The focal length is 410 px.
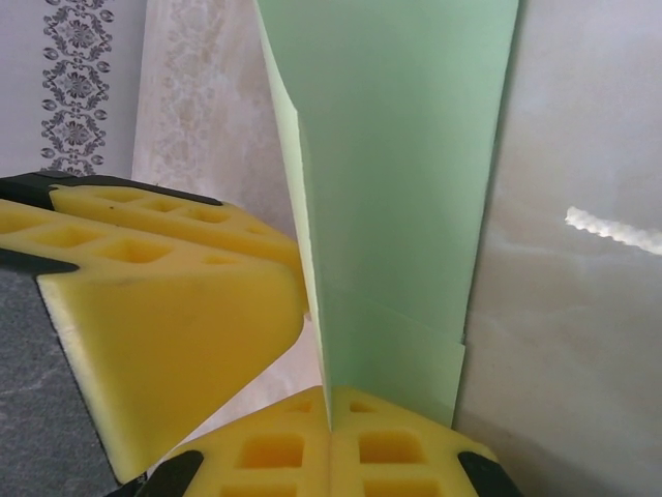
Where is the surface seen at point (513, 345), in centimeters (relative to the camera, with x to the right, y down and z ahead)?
(3.0, 1.5, 6.8)

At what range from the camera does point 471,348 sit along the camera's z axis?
0.075 meters

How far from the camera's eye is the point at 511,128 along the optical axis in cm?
7.0

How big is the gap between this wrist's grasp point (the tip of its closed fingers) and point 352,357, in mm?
13

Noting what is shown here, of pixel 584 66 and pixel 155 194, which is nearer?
pixel 584 66

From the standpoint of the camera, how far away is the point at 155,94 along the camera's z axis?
0.392m

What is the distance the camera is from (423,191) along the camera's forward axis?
0.085 meters

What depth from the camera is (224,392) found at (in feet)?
0.230

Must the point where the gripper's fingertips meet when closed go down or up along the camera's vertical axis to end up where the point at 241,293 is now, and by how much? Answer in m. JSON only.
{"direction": "up", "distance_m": 0.028}

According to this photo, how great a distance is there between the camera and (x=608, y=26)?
0.190 ft

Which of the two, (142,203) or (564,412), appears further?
(142,203)

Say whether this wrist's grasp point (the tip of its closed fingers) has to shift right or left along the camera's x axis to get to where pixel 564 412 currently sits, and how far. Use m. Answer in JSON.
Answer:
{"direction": "right", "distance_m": 0.034}

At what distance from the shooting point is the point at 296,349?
133mm

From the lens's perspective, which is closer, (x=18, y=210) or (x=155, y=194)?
(x=18, y=210)

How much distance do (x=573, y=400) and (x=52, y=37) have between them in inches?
23.91

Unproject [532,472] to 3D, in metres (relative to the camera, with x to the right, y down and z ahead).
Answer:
(0.032, 0.035, 0.064)

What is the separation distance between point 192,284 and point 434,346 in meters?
0.049

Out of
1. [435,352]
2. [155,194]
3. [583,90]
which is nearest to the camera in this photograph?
[583,90]

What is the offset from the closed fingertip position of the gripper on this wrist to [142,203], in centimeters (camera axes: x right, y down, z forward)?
(-4.5, -4.7, 0.1)

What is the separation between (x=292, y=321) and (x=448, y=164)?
43 millimetres

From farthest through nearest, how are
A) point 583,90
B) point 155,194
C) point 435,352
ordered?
point 155,194 > point 435,352 > point 583,90

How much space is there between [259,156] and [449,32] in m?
0.101

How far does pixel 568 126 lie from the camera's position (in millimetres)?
62

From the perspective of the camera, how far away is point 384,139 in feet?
0.300

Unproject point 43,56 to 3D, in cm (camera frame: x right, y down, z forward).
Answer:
(-33.6, -22.9, 47.0)

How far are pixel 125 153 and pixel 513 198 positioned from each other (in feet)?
1.922

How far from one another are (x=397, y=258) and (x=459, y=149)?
2.7 centimetres
